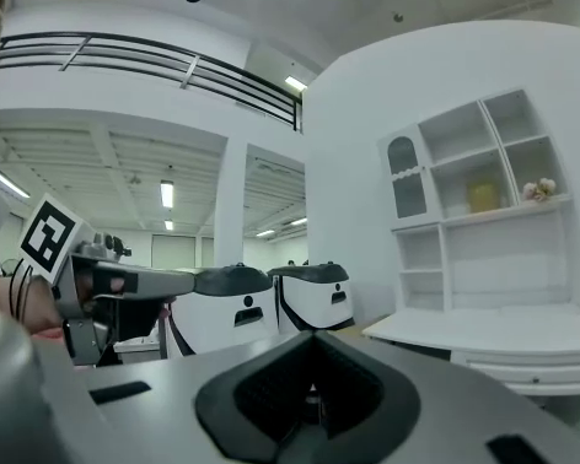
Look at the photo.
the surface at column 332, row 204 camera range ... 1.78 m
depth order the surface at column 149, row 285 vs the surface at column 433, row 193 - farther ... The surface at column 433, row 193
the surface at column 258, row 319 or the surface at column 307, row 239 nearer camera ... The surface at column 258, row 319
